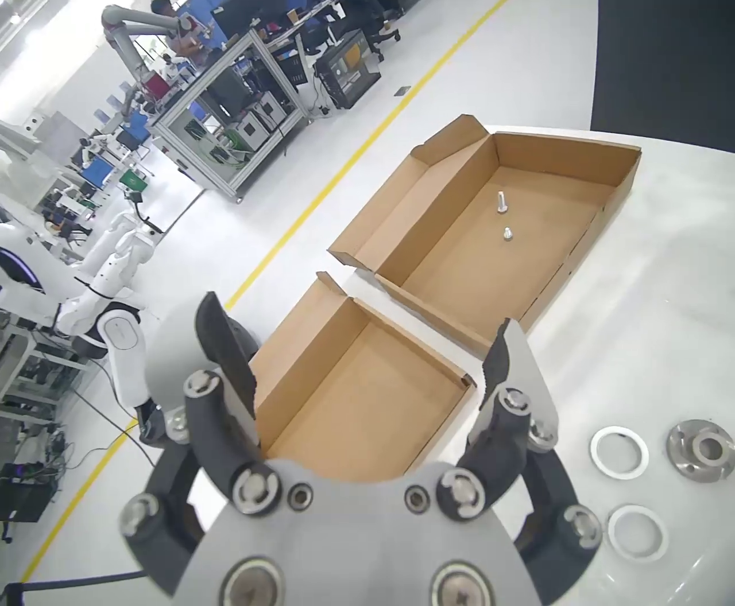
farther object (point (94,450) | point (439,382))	Point (94,450)
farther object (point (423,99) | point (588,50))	Point (423,99)
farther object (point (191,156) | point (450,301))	Point (191,156)
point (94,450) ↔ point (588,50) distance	455 cm
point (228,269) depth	230 cm
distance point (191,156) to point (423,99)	207 cm
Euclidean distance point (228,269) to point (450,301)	227 cm
